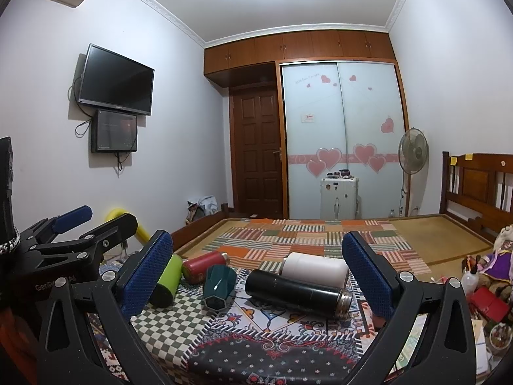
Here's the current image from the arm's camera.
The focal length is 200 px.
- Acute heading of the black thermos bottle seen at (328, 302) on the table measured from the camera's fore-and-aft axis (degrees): 55
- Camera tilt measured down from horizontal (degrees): 9
